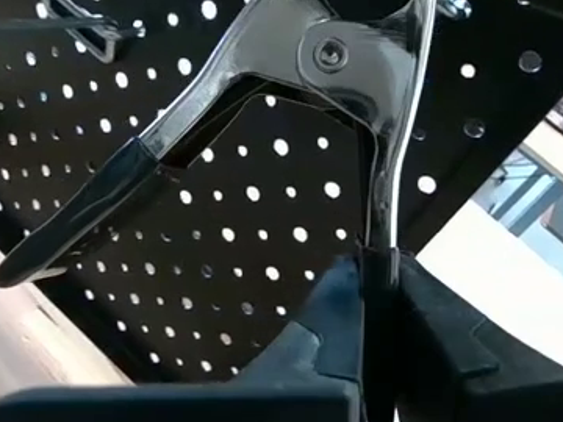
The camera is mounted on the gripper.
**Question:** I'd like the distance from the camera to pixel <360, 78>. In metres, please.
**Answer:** 0.094 m

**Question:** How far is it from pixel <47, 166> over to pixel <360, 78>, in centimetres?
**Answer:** 21.7 cm

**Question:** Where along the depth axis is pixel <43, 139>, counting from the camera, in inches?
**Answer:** 10.3 in

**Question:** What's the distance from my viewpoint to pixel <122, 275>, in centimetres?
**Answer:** 26.6 cm

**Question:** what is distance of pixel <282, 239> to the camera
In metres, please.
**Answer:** 0.205 m

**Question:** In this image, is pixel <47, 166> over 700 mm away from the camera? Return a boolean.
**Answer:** False

